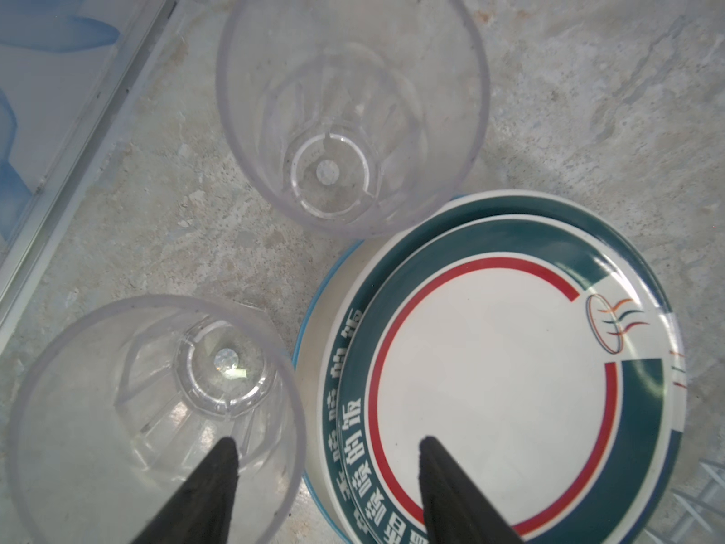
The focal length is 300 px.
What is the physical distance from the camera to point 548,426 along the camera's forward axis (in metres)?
0.181

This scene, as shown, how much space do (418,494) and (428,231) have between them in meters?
0.126

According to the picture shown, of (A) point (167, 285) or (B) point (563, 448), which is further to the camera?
(B) point (563, 448)

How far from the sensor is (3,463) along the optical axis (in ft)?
0.472

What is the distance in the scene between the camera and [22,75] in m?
0.149

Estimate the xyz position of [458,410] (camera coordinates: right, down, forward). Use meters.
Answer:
(0.051, 0.070, 0.169)

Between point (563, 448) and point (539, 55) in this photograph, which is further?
point (539, 55)

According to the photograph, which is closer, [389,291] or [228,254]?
[389,291]

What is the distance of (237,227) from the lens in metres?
0.169

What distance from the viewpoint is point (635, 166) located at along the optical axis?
0.223 m

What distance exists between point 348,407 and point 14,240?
0.216 m

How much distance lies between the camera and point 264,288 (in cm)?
17.2

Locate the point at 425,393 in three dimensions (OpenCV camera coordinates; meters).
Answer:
(0.032, 0.060, 0.163)

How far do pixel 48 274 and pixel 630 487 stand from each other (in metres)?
0.336

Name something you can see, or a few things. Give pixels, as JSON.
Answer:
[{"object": "bench cup", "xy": [155, 413]}]

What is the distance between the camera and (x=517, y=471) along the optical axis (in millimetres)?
176

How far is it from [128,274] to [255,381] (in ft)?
0.301

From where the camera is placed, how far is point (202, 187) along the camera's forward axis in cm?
16.6
